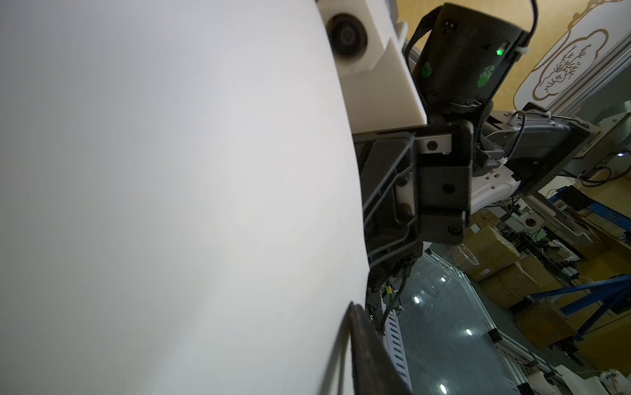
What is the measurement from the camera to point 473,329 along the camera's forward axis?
602 millimetres

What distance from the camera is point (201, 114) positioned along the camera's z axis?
0.04 meters

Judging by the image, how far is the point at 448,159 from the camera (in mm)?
130

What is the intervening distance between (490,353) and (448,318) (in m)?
0.14

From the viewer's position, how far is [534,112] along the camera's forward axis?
0.933 ft

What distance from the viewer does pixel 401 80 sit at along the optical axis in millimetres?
103

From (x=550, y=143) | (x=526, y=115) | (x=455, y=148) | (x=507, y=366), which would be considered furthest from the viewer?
(x=507, y=366)

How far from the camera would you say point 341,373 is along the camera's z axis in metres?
0.08

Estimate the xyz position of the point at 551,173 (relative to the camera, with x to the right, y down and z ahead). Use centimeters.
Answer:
(35.8, -2.4, 33.5)

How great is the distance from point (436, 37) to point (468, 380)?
585 mm

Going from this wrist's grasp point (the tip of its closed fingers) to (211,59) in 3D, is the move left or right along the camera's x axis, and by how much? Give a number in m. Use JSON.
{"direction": "left", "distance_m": 0.018}

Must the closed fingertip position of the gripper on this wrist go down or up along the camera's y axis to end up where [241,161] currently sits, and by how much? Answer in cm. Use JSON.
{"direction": "up", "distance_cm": 5.6}

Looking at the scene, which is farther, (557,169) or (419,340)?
(419,340)

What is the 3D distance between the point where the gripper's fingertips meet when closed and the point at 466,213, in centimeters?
10.3

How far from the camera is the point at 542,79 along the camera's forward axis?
57.7cm

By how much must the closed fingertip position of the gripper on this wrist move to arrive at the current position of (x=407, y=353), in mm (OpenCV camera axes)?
(162, 224, 303)

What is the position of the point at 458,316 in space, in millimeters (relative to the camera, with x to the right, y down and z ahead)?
(384, 319, 600)

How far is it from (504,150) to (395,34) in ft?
0.73

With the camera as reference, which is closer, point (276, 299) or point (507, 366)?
point (276, 299)

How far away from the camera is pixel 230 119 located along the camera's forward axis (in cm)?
3.9

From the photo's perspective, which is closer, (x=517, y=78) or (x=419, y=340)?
(x=419, y=340)

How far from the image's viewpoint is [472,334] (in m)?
0.58

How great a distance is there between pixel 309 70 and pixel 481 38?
0.480ft

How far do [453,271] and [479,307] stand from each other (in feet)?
0.40

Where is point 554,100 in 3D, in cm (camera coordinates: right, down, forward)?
(64.7, -23.2, 60.0)

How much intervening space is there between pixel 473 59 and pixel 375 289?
15.83 inches

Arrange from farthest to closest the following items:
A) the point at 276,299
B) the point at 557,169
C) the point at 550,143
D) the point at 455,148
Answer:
the point at 557,169 → the point at 550,143 → the point at 455,148 → the point at 276,299
